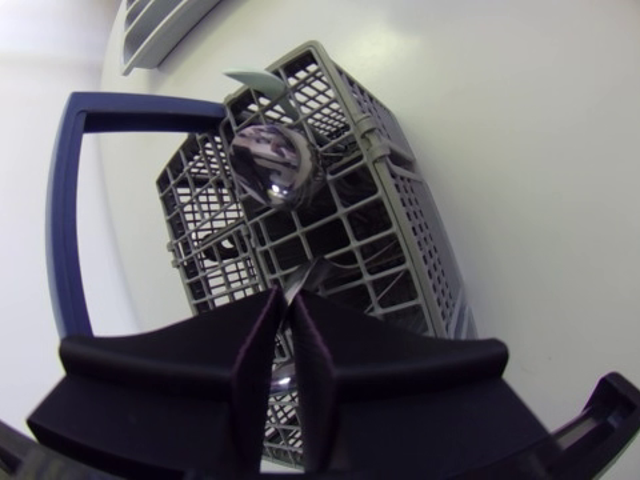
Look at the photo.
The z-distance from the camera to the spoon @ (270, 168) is 11 cm.
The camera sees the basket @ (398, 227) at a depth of 11 cm.
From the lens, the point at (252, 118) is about 14 cm away.
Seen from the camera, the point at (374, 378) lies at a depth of 4 cm.
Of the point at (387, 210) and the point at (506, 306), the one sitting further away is the point at (506, 306).
